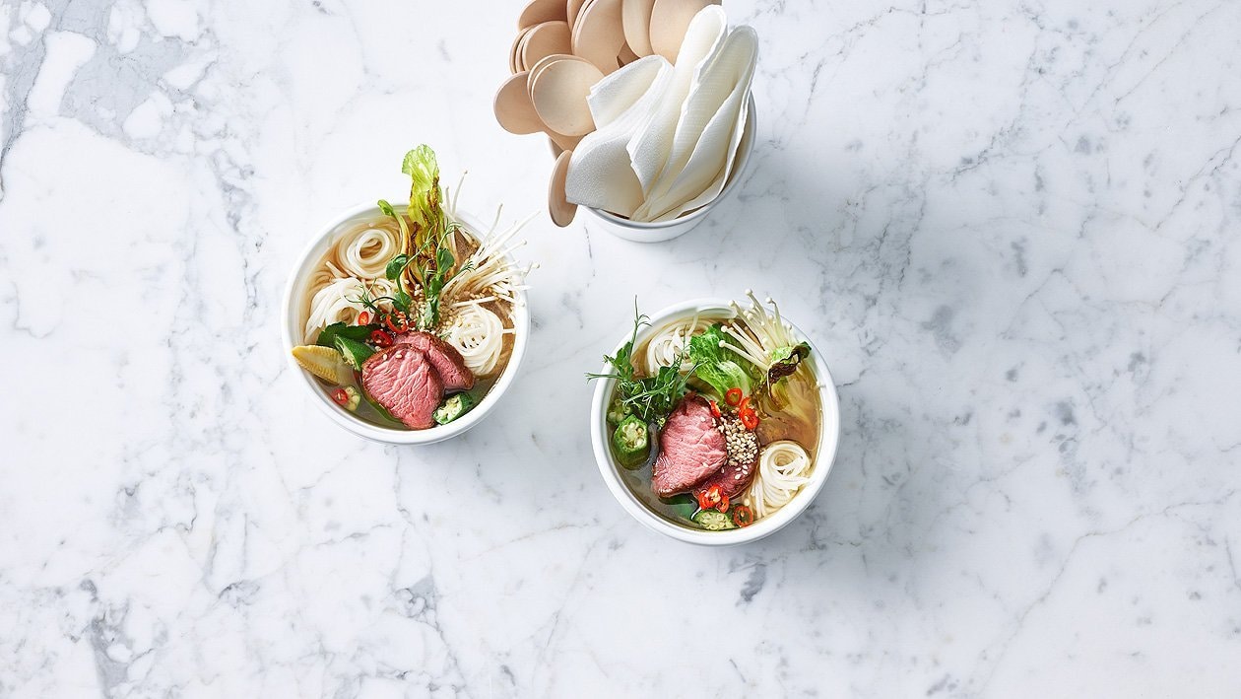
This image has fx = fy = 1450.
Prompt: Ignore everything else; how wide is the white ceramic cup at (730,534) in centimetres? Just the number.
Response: 11.5

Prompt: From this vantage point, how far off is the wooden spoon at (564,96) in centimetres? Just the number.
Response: 65.8

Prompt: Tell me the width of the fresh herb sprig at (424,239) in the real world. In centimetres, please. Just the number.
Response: 2.6

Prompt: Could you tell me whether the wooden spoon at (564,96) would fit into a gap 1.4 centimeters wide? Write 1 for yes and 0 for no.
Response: 0

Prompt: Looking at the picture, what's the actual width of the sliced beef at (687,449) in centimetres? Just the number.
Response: 3.3

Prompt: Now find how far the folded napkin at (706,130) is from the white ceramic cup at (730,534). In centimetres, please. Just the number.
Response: 18.8

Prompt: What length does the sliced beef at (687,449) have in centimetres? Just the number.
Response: 5.0

